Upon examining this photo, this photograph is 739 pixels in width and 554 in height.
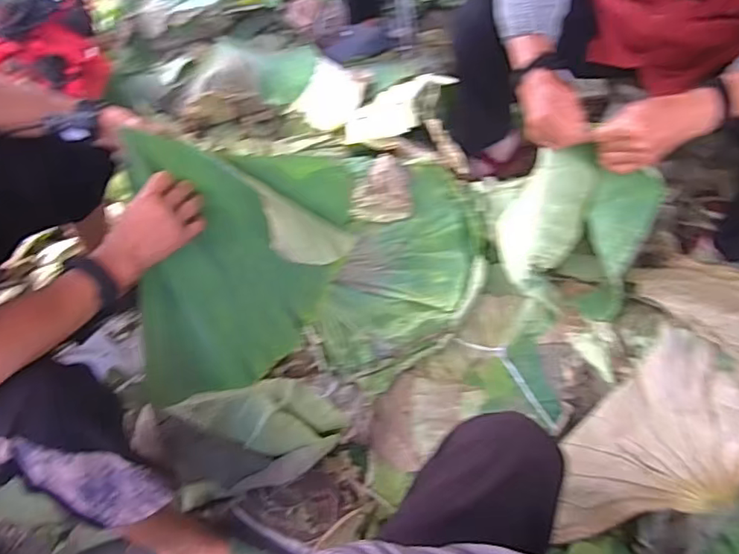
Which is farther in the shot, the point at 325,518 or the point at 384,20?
the point at 384,20

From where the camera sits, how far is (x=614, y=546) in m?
0.719

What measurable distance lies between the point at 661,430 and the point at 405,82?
0.925m

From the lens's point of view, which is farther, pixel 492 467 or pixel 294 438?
pixel 294 438

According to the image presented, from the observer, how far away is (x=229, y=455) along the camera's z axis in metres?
0.776

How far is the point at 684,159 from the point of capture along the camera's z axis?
4.386ft

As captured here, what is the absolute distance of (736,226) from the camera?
1.008 metres

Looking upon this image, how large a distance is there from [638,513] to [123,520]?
58.9 centimetres

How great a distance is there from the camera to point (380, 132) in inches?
50.43

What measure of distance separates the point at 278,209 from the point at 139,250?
177 millimetres

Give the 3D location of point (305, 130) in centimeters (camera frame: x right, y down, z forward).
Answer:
(-16.2, -36.8, 141.5)

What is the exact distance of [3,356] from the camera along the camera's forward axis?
50.5 cm

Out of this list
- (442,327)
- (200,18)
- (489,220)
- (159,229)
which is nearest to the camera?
(159,229)

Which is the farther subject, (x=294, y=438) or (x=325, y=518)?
(x=325, y=518)

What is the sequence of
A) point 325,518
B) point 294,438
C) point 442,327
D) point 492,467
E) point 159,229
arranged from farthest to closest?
point 442,327
point 325,518
point 294,438
point 159,229
point 492,467

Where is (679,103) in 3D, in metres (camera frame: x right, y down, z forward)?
(0.396, -0.223, 0.760)

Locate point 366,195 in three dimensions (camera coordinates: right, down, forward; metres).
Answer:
(-0.008, -0.157, 1.089)

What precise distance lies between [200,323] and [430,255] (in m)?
0.486

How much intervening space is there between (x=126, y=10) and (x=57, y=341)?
4.216 feet

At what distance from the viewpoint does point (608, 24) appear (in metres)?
1.011

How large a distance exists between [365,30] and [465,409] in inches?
44.62

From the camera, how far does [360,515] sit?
783mm

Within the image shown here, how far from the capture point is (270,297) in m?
0.773
